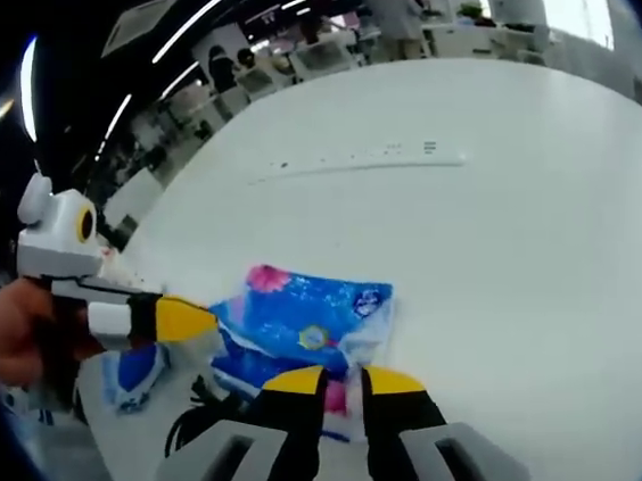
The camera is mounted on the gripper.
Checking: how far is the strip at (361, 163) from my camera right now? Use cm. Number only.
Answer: 27.4
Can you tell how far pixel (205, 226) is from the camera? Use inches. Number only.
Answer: 13.2
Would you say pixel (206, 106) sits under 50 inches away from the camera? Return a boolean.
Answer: False
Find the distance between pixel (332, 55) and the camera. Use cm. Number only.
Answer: 162.7
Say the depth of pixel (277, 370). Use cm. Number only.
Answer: 13.8
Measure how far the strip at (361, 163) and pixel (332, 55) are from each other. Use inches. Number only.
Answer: 79.7
